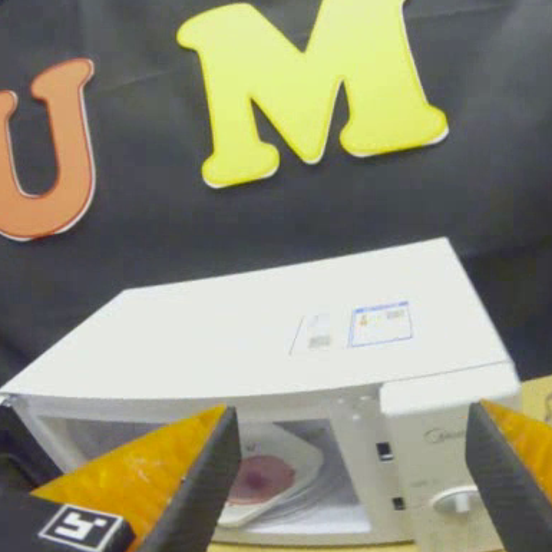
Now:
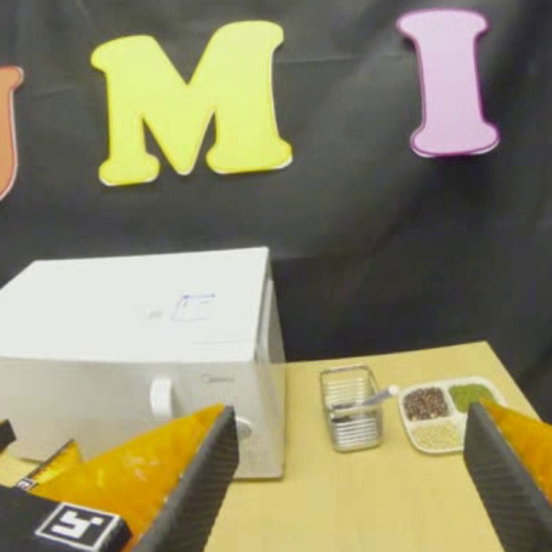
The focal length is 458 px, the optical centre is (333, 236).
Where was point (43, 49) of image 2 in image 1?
[115, 36]
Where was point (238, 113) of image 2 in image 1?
[373, 80]
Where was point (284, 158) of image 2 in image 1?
[439, 129]
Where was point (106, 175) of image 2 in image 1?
[212, 175]
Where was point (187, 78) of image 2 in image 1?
[301, 45]
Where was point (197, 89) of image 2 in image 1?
[316, 57]
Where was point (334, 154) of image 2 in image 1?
[497, 119]
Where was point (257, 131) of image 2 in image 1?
[400, 99]
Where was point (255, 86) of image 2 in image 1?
[390, 45]
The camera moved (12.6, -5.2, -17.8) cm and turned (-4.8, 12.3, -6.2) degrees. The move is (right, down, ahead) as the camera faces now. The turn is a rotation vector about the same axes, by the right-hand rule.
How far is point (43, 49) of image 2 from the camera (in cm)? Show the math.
Match in image 1: (115, 36)
Lens distortion: too large to triangulate
Depth by eye ≈ 65.7 cm
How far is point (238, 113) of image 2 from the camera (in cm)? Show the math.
Match in image 1: (373, 80)
Lens distortion: too large to triangulate
Depth by eye ≈ 76.6 cm
